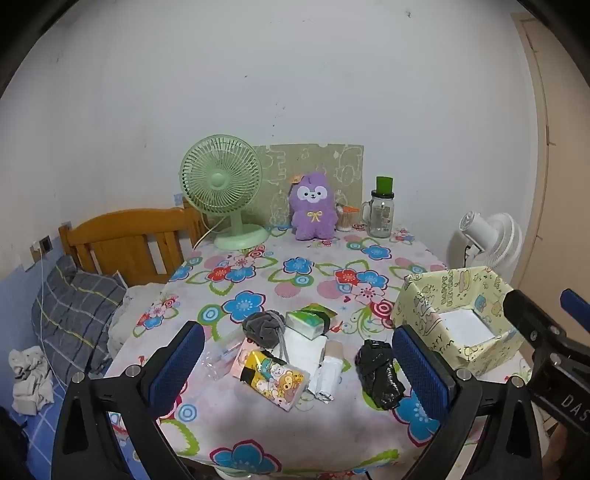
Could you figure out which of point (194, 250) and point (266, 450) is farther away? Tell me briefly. Point (194, 250) lies farther out.
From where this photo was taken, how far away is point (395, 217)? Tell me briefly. 79.3 cm or so.
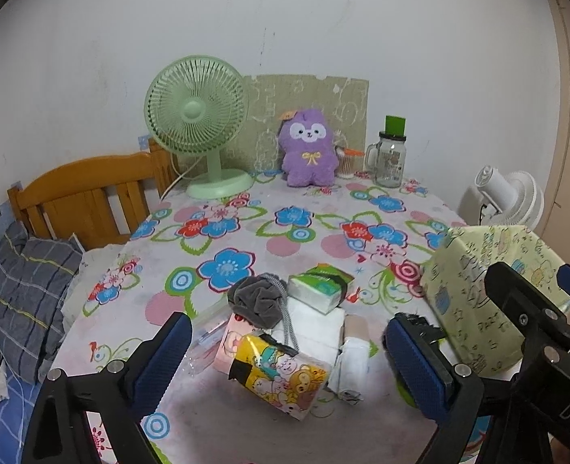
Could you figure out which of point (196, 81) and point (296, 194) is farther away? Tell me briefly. Point (296, 194) lies farther out.
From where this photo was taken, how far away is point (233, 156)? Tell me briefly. 69.0 cm or so.
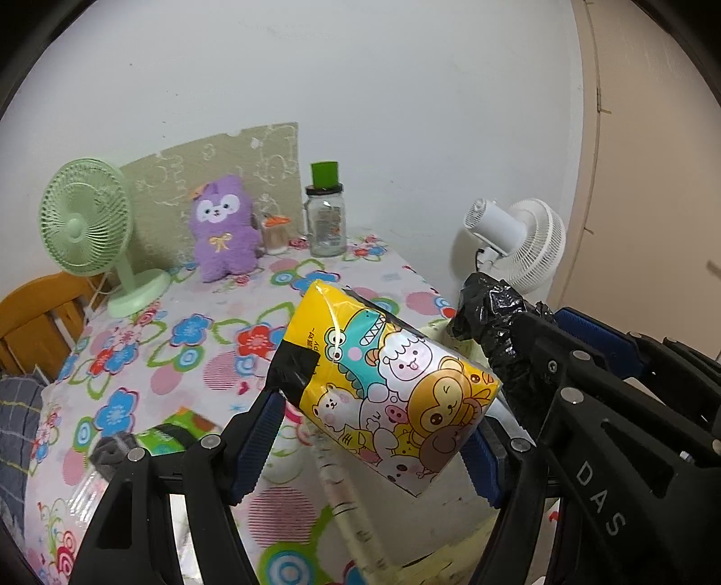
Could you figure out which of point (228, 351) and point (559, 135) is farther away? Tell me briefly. Point (559, 135) lies farther out.
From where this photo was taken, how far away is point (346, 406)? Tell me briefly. 8.7 cm or so.
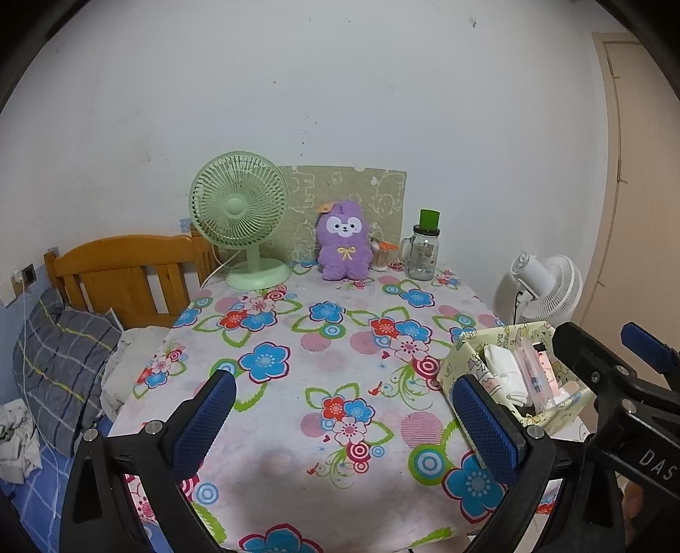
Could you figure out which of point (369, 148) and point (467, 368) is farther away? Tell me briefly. Point (369, 148) lies farther out.
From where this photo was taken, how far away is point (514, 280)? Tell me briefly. 88.8 cm or so.
